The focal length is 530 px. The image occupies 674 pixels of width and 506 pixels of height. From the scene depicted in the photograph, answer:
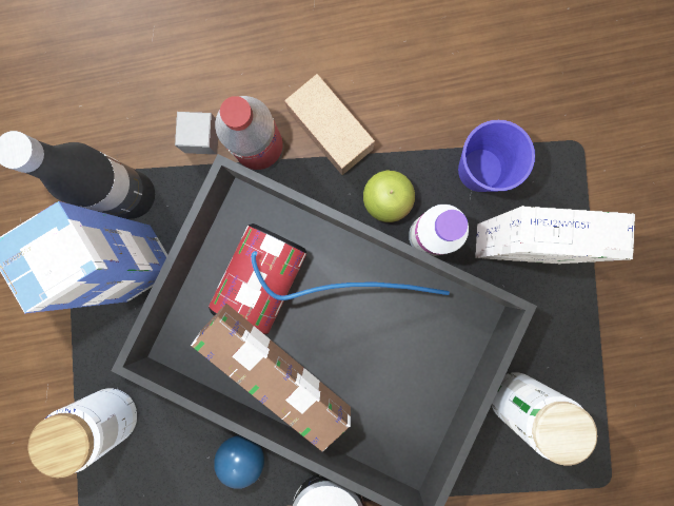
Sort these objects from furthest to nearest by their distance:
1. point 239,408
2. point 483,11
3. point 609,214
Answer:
point 483,11 → point 239,408 → point 609,214

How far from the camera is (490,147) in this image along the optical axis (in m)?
0.633

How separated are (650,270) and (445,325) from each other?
0.840ft

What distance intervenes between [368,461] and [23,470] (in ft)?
1.368

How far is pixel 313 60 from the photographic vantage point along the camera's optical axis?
2.164 ft

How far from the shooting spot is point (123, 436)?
607 millimetres

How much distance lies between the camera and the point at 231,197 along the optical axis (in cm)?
64.8

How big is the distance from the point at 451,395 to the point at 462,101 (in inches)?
14.07

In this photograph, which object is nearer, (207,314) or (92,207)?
(92,207)

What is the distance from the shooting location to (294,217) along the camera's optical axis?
645 mm

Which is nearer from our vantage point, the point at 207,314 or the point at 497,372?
the point at 497,372

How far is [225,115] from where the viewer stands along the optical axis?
0.509 meters

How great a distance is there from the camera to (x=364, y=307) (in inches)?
25.15

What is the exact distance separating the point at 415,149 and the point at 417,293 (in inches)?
6.96

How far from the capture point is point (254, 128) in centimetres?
53.1

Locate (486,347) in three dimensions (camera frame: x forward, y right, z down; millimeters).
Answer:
(634, 178, 113)

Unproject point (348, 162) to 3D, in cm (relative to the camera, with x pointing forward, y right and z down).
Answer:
(60.7, 1.3, -10.3)

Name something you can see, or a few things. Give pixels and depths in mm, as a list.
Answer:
- box (330, 124): 609 mm
- cube (196, 133): 617 mm
- bottle (250, 133): 532 mm
- cup (496, 157): 643 mm
